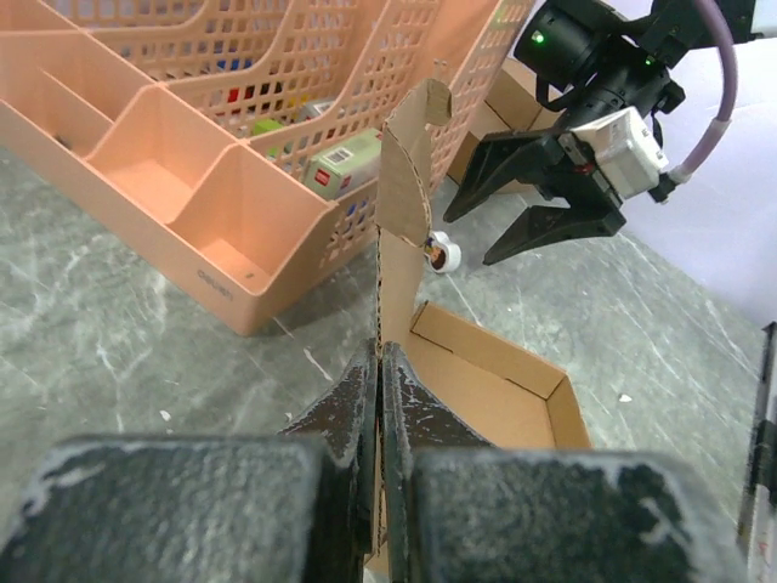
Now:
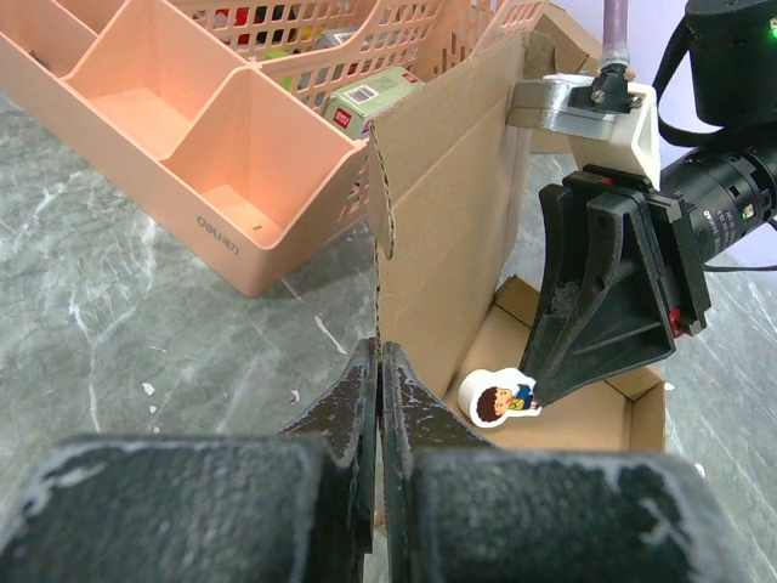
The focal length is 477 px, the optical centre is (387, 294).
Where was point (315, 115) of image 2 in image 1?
[295, 182]
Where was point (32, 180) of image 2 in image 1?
[61, 244]
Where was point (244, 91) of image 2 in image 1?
[236, 164]
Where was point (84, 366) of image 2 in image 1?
[111, 398]
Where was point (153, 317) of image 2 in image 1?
[167, 356]
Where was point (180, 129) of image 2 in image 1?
[182, 196]
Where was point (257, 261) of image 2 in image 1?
[250, 306]
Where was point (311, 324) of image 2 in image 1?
[301, 356]
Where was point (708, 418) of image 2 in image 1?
[663, 425]
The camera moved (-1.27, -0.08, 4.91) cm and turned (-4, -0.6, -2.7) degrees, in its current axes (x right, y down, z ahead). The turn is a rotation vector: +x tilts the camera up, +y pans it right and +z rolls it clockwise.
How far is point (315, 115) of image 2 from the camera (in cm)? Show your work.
Match in image 1: (295, 182)
Lens distortion: small
Without the rotation = (295, 182) rotated by (4, 0.6, 2.7) degrees = (305, 142)
Parallax in y = 142 − 115 = 27 px
Pixels from centre = 142 − 294 = -152 px
Depth = (focal length × move down − pixels from centre × move ahead) / parallax = (477 × (-0.08) − (-152) × 4.91) / 27 = (-38.16 − (-746.32)) / 27 = 708.16 / 27 = 26.2 cm
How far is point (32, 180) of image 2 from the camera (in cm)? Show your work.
Match in image 1: (61, 244)
Lens distortion: small
Without the rotation = (61, 244) rotated by (4, 0.6, 2.7) degrees = (68, 195)
Parallax in x = 68 − 32 = 36 px
Pixels from centre = 68 − 387 = -319 px
Depth = (focal length × move right − pixels from centre × move ahead) / parallax = (477 × (-1.27) − (-319) × 4.91) / 36 = (-605.79 − (-1566.29)) / 36 = 960.5 / 36 = 26.7 cm
